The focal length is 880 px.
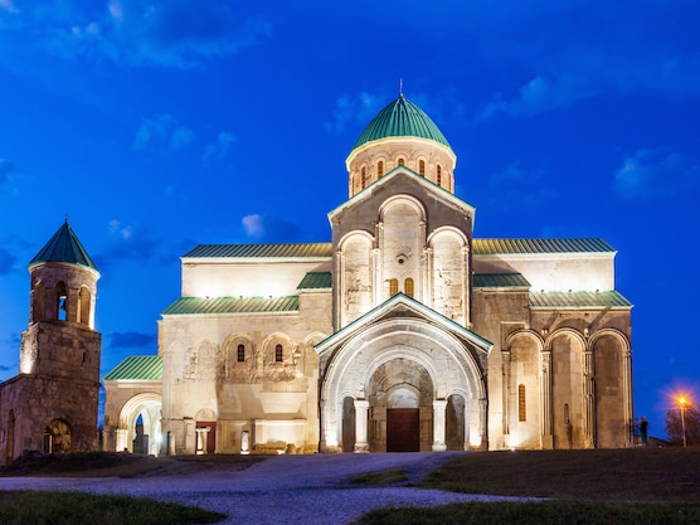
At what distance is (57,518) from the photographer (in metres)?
16.0

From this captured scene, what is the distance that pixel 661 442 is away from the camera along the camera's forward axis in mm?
46822

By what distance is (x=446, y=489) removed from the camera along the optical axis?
71.6 feet

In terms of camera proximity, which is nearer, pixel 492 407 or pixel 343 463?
pixel 343 463

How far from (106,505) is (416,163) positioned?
98.2ft

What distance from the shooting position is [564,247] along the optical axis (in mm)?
43375

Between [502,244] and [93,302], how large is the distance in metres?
20.0

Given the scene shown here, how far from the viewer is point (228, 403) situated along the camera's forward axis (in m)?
40.0

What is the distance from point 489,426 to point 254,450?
1029cm

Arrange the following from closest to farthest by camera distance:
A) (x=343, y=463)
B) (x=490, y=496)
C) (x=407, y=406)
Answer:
(x=490, y=496), (x=343, y=463), (x=407, y=406)

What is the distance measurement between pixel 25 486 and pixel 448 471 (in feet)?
37.7

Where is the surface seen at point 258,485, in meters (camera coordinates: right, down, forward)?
(-2.42, 5.91, 23.29)

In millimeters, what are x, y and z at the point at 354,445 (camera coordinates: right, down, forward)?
(179, 7453, 35915)

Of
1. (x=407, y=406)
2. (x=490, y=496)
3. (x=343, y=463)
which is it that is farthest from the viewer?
(x=407, y=406)

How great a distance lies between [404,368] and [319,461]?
29.3ft

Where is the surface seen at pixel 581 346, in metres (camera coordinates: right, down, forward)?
(10.34, 3.78, 39.56)

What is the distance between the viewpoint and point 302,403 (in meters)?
39.6

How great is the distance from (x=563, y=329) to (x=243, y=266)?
1579 cm

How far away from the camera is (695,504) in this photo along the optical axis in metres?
17.3

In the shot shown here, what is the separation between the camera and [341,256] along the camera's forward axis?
132ft

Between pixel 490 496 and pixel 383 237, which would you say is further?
pixel 383 237

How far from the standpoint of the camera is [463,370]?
1347 inches

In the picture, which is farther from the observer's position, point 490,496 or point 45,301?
point 45,301
